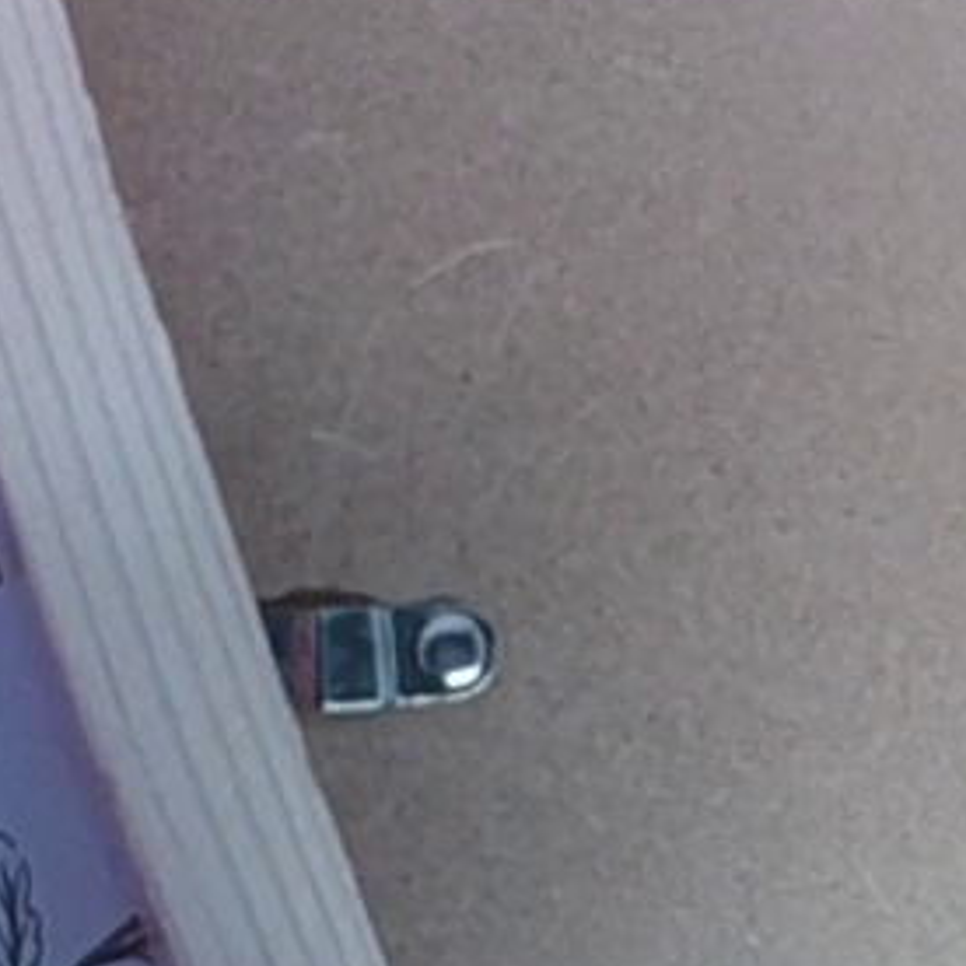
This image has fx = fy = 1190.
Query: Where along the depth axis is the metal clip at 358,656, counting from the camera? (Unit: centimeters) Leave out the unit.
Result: 9.3
